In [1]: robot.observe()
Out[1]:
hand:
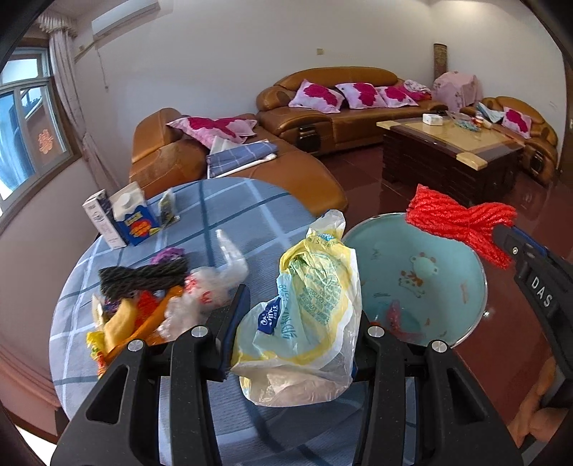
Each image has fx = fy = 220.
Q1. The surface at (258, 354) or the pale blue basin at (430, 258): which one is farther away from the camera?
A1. The pale blue basin at (430, 258) is the more distant one.

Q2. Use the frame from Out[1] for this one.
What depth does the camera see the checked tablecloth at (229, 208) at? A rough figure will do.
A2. Looks like 0.4 m.

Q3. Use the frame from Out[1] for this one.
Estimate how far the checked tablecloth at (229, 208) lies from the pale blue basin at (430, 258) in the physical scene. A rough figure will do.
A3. About 0.4 m, straight-line.

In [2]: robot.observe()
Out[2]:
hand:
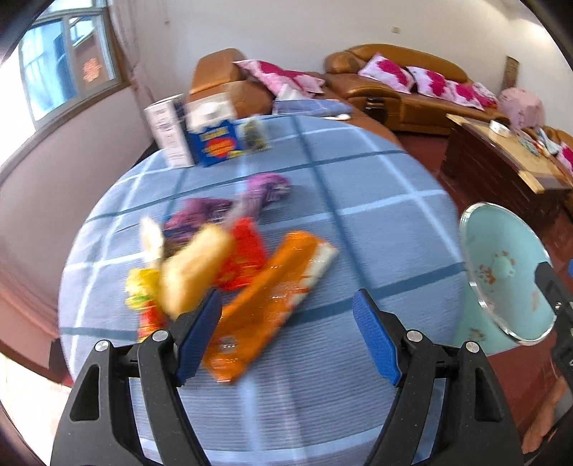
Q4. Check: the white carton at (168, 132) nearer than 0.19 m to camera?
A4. Nope

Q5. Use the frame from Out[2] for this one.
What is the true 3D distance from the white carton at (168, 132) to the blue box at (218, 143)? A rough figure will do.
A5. It's about 0.1 m.

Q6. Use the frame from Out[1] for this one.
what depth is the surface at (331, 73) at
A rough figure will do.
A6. 2.0 m or so.

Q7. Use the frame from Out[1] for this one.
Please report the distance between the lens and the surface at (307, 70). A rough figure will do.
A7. I'd estimate 2.0 m.

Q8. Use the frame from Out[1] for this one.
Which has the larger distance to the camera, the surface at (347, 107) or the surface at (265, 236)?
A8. Probably the surface at (347, 107).

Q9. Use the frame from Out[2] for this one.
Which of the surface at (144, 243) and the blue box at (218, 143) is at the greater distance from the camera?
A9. That would be the blue box at (218, 143).

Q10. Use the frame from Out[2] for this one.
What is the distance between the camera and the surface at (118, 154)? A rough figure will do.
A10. Close to 1.4 m.

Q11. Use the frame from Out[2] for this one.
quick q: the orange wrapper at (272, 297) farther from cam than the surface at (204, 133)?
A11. Nope

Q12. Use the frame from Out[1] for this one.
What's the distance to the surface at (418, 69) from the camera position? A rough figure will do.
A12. Estimated at 2.5 m.

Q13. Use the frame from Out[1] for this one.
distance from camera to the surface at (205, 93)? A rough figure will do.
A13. Looks like 2.0 m.

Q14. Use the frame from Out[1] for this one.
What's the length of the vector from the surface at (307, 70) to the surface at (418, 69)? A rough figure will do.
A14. About 2.3 m, straight-line.

